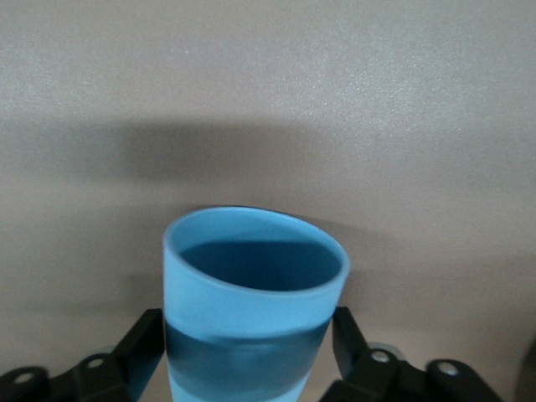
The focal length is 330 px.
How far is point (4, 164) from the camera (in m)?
0.16
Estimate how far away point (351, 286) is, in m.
0.17
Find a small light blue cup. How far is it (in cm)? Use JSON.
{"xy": [255, 276], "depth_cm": 17.5}
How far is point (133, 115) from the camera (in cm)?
15.5
